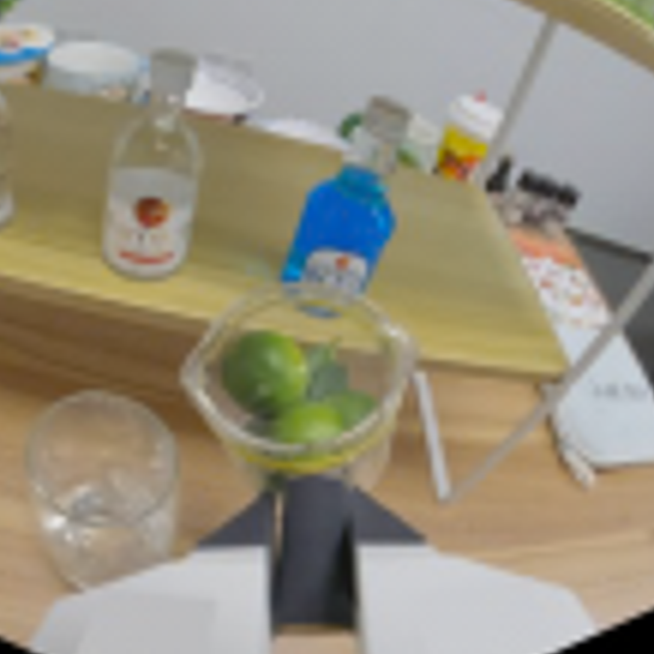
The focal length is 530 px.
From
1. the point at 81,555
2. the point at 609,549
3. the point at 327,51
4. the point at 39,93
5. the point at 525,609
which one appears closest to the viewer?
the point at 525,609

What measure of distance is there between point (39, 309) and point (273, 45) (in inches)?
68.83

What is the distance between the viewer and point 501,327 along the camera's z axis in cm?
28.3

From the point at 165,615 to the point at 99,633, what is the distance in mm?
12

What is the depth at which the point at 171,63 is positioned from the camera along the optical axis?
0.544 feet

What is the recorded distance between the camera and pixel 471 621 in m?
0.071

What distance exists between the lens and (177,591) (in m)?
0.082

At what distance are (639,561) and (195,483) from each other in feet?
1.285

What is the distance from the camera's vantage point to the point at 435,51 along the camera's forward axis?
182.4 centimetres

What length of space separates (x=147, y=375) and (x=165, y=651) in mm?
335

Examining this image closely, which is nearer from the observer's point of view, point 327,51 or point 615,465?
point 615,465

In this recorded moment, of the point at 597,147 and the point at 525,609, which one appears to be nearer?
the point at 525,609

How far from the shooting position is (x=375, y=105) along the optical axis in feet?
0.620

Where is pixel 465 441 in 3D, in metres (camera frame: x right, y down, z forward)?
(0.117, 0.100, 0.431)

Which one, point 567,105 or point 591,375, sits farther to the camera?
point 567,105

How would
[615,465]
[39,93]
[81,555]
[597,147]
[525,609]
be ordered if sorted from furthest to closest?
[597,147] → [615,465] → [39,93] → [81,555] → [525,609]

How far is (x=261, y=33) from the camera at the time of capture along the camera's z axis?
1.733 m

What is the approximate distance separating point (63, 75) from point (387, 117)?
0.477m

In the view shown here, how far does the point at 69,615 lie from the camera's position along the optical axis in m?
0.068

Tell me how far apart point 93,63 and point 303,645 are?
2.137 feet

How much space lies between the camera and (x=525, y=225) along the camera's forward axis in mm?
746

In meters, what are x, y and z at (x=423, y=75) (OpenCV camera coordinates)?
(0.399, -0.990, 1.898)

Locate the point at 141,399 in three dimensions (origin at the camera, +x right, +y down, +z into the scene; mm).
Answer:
(-133, 56, 362)
